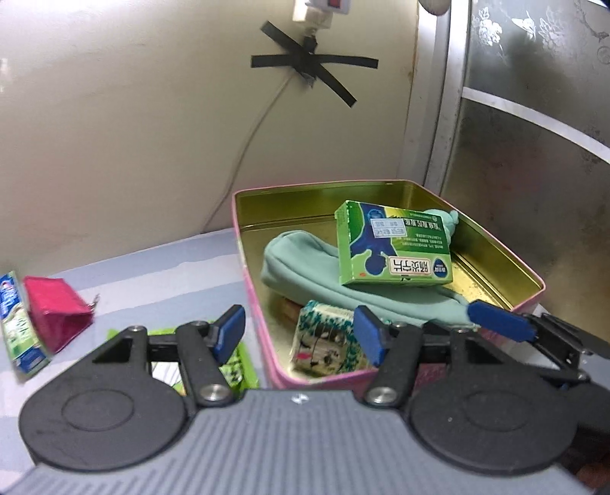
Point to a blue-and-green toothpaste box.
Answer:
[17,328]

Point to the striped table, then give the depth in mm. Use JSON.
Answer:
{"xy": [153, 282], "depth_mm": 327}

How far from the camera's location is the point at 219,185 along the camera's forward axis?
40.8 centimetres

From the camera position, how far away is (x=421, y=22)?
0.401 metres

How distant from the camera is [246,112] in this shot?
37.0 centimetres

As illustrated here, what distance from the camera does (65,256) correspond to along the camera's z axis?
32.0cm

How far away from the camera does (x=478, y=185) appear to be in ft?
1.597

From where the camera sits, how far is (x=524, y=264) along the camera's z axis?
0.264 m

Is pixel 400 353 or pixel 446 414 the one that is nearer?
pixel 446 414

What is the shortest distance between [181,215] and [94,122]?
0.627 feet

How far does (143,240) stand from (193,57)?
0.889ft

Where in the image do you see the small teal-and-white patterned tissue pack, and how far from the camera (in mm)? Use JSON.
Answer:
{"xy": [328, 345], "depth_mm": 217}

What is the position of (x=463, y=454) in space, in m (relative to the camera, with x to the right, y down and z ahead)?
(0.032, 0.040, 0.037)

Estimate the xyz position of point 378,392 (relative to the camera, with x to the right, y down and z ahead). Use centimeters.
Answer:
(2.0, 3.7, 6.3)

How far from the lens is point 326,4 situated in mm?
269

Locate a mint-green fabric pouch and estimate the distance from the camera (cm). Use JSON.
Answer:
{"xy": [305, 263], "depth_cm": 26.7}

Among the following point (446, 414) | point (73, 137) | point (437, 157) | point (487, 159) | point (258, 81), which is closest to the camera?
point (446, 414)

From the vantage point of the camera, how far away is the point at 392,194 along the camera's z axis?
474 mm

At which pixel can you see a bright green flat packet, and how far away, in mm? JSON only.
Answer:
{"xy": [238, 368], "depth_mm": 212}

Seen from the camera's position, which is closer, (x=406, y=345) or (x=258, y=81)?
(x=406, y=345)

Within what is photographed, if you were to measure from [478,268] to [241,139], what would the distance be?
1.280 ft

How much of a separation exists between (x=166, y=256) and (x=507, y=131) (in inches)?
24.32

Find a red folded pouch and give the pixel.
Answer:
(55, 310)
